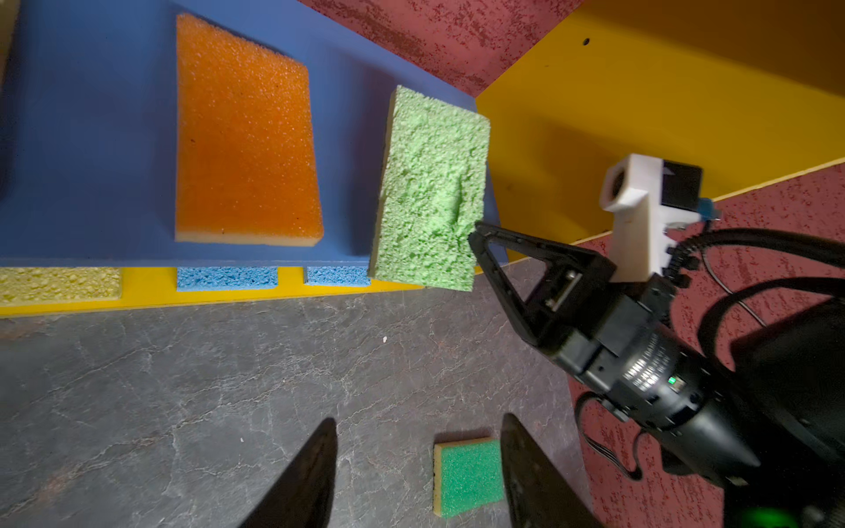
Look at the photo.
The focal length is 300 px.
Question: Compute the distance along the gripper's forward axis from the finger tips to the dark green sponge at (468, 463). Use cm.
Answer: Close to 17.6 centimeters.

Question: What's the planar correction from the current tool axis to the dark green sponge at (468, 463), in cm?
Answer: You'd move 6.4 centimeters to the right and 31.2 centimeters down.

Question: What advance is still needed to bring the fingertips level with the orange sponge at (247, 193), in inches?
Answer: Estimated 3.8 inches.

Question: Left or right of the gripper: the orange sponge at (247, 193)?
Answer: left

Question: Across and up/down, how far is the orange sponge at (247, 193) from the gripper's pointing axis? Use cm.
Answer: In the gripper's own frame, pointing the fingers straight at the orange sponge at (247, 193) calls for a shift of 9.2 centimeters to the left and 4.7 centimeters up.

